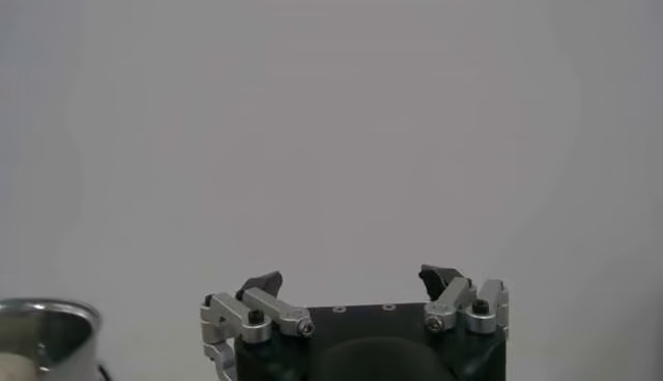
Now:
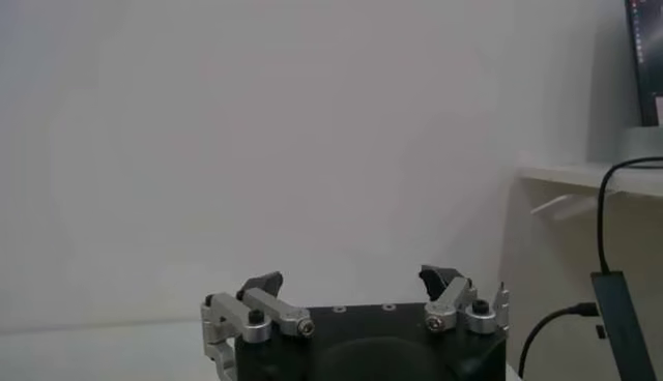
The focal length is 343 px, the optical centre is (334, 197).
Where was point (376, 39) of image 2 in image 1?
[492, 135]
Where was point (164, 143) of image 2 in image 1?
[270, 228]
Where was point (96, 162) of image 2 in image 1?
[210, 241]
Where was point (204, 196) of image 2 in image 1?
[304, 282]
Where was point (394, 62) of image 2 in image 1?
[512, 159]
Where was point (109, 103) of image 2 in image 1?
[225, 189]
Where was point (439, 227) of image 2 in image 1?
[563, 344]
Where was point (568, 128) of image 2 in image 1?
out of view
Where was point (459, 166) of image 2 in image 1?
[590, 276]
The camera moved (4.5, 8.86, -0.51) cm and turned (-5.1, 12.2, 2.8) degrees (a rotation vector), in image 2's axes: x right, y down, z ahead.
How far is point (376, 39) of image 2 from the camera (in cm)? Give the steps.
Match in image 1: (492, 135)
Lens distortion: small
Without the rotation = (492, 135) rotated by (5.1, -12.2, -2.8) degrees = (409, 103)
Shift in y = 103 - 39 = 64 px
Pixels from centre = 103 - 197 = -94 px
Depth = (focal length * move down - pixels from centre * move ahead) / shift = (343 * 8.86 - (-94) * (-0.51)) / 64 = (3038.98 - 47.94) / 64 = 2991.04 / 64 = 46.7 cm
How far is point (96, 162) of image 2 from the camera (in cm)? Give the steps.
Match in image 1: (210, 241)
Lens distortion: small
Without the rotation = (210, 241) rotated by (5.1, -12.2, -2.8) degrees = (123, 222)
Shift in y = 222 - 162 = 60 px
Pixels from centre = 222 - 197 = 25 px
Depth = (focal length * move down - pixels from centre * move ahead) / shift = (343 * 8.86 - 25 * (-0.51)) / 60 = (3038.98 - (-12.75)) / 60 = 3051.73 / 60 = 50.9 cm
